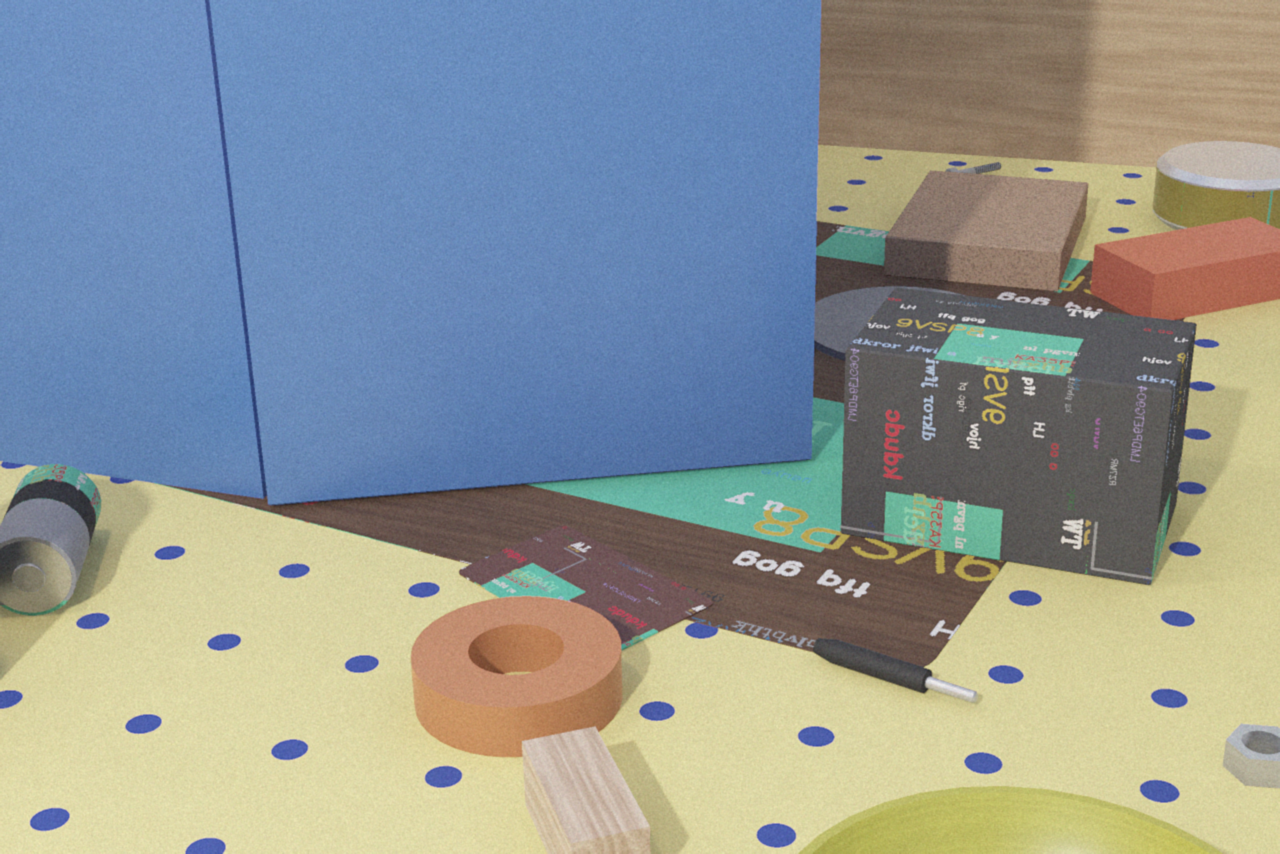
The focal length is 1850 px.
How much distance separates the camera from the block near (1190, 269), in cm?

91.3 centimetres.

How much distance separates the camera from the can near (1217, 184), in cm?

101.6 centimetres.

How much distance separates the camera from the nut near (1254, 755), in cm?

56.7 centimetres.

How much distance separates the camera from the box near (1016, 431), in cm?

67.7 centimetres.

How much distance separates the camera from the spot at pixel (981, 622), in cm?

66.1 centimetres.

